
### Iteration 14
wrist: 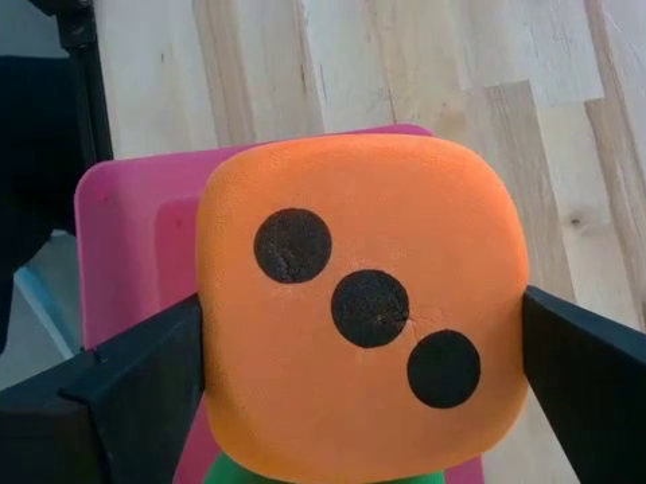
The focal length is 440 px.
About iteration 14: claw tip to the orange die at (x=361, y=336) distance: 16 millimetres

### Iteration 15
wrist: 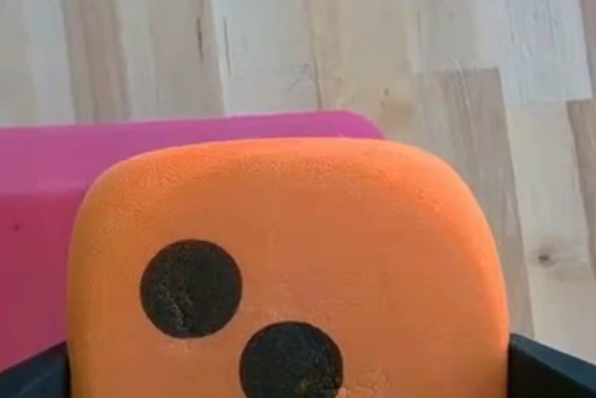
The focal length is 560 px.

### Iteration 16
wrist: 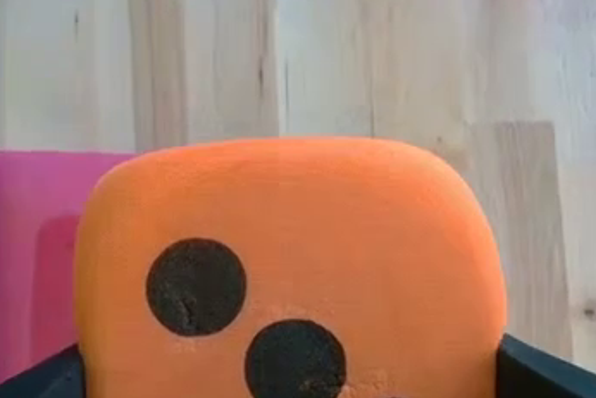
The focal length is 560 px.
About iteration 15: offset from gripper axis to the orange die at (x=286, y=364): 5 millimetres to the left, 11 millimetres up

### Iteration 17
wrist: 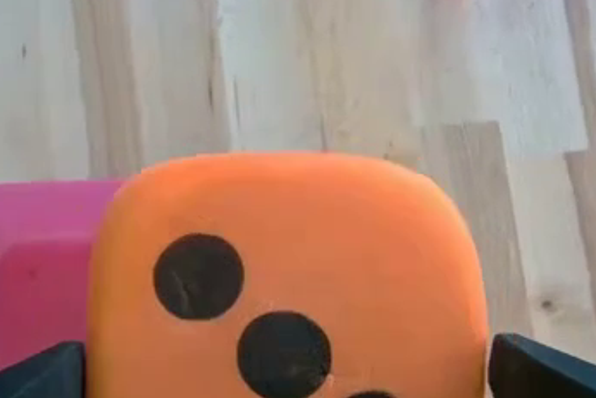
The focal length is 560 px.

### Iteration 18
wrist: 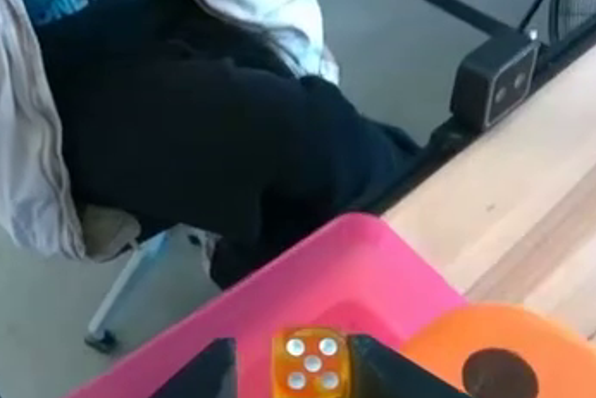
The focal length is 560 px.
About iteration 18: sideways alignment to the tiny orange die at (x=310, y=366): 1 millimetre to the right
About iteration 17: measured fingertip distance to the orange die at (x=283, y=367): 7 millimetres
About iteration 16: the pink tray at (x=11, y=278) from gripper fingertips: 180 millimetres
